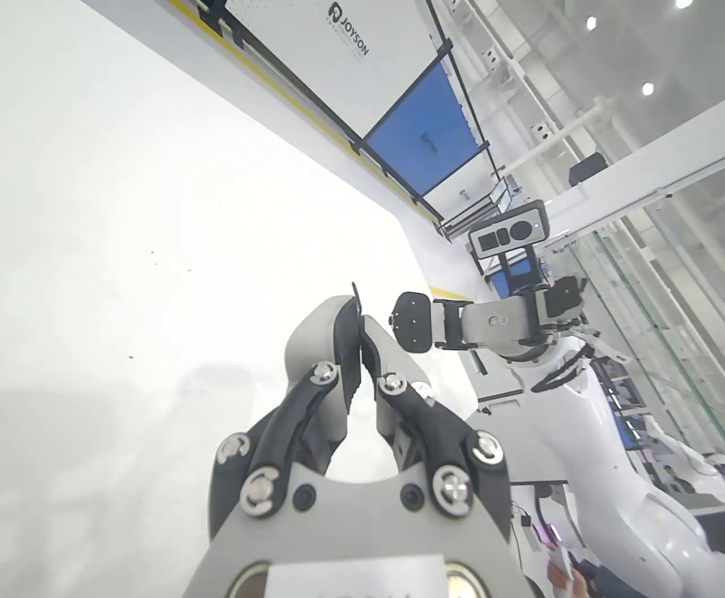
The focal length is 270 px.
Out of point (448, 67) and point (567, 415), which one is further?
point (448, 67)

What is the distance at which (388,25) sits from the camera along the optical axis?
5.369 feet

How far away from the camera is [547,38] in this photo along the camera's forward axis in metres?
4.028

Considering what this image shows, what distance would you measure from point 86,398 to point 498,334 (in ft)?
0.979

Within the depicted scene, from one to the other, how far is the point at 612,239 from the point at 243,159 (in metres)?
6.011

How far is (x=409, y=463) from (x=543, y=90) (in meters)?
6.463

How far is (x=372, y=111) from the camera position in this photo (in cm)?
213.9

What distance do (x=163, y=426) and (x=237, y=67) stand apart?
217.6cm

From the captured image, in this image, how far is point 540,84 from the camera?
4238mm

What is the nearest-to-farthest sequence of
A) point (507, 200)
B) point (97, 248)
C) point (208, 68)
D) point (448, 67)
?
point (97, 248) < point (208, 68) < point (448, 67) < point (507, 200)

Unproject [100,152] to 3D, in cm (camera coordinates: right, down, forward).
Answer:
(-22.6, -14.3, 21.6)

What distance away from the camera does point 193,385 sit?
7.91 inches

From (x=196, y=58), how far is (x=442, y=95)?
1.810m

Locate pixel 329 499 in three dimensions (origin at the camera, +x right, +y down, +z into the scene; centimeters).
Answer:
(-0.8, 4.5, 6.3)

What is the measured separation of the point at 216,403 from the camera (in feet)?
0.682

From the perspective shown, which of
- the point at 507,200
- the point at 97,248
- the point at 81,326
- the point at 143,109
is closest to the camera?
the point at 81,326

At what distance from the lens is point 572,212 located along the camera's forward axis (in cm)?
310.2

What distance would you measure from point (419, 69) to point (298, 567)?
2.717 metres

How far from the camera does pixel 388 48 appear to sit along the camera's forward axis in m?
1.752

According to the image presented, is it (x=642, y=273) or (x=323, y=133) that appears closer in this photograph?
(x=323, y=133)

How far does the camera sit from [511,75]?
13.881 ft

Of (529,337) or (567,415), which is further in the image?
(567,415)

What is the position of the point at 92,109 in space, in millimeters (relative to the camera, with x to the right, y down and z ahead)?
(-245, -190, 225)
